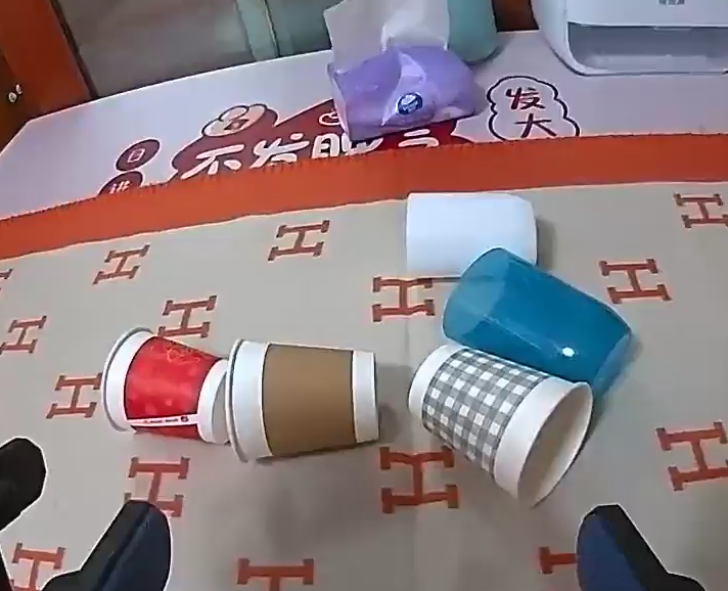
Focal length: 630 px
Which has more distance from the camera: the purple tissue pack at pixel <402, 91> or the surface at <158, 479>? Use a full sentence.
When the surface at <158, 479> and the purple tissue pack at pixel <402, 91> are compared by camera distance, the farther is the purple tissue pack at pixel <402, 91>.
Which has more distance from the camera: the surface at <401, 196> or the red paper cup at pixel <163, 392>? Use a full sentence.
When the red paper cup at pixel <163, 392> and the surface at <401, 196> are compared by camera distance, the farther is the surface at <401, 196>.
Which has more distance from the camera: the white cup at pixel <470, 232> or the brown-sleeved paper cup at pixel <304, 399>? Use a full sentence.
When the brown-sleeved paper cup at pixel <304, 399> and the white cup at pixel <470, 232> are compared by camera distance, the farther is the white cup.
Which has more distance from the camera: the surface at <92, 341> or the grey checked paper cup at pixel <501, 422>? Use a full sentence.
When the grey checked paper cup at pixel <501, 422> and the surface at <92, 341> are compared by camera distance, the farther is the surface at <92, 341>.
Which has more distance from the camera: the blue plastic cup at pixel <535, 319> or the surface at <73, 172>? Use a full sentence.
When the surface at <73, 172> and the blue plastic cup at pixel <535, 319> are compared by camera distance, the farther is the surface at <73, 172>.
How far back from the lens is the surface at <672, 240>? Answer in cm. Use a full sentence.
From the lens, the surface at <672, 240> is about 47.3 centimeters away.
